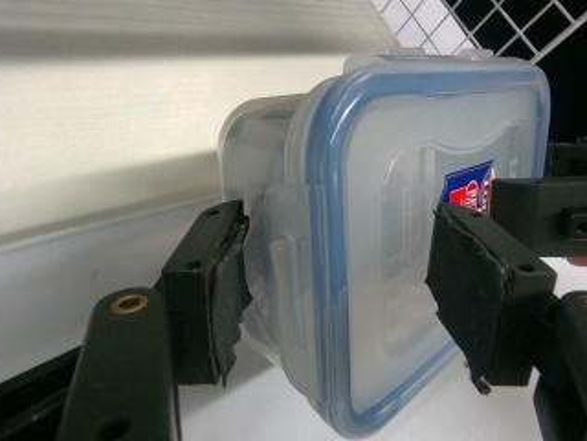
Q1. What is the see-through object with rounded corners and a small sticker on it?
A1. It is a plastic food storage container with a lid.

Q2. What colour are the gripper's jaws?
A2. Black

Q3. Does the container at pixel (391, 248) lie beyond 20 cm of the camera? Yes or no?
A3. No

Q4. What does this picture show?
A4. A clear plastic food container with a blue-edged lid stands on its side between the black jaws of a gripper, next to a pale wood-grain surface.

